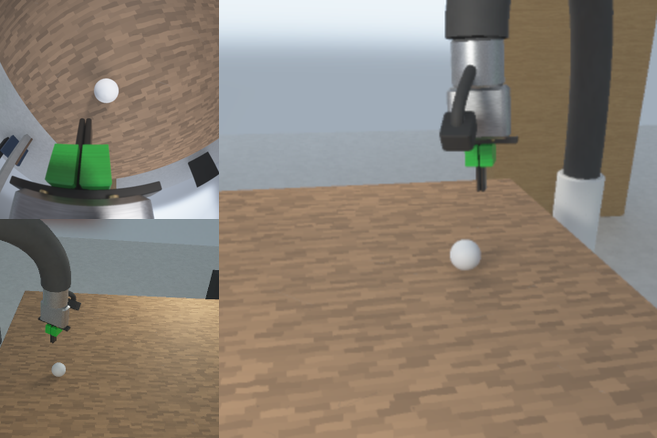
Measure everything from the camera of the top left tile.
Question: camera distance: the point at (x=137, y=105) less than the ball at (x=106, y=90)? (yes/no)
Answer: no

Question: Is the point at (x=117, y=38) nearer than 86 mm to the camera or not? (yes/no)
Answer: no

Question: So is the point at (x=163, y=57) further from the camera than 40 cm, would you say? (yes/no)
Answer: no

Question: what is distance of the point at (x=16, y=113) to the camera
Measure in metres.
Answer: Around 1.25 m.

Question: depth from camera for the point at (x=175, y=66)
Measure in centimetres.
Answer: It's roughly 17 cm from the lens.

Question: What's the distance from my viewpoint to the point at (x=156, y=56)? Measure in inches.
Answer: Roughly 6 in.

